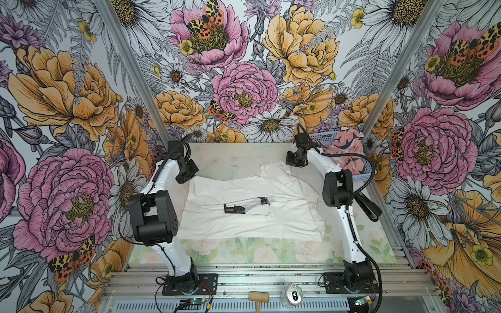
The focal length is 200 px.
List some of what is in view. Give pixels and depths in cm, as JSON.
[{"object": "aluminium front rail", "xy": [127, 283], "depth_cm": 77.7}, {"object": "wooden mallet", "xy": [261, 295], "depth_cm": 71.6}]
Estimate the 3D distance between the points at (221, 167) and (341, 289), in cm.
79.3
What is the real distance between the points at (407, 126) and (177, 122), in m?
1.160
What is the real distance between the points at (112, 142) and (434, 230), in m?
1.287
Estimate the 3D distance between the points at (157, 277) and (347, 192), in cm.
77.6
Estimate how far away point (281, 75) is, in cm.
94.8
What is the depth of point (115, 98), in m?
0.800
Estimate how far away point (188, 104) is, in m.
1.059
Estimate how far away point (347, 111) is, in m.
1.100
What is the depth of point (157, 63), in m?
0.899
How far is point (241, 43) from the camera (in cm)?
84.7
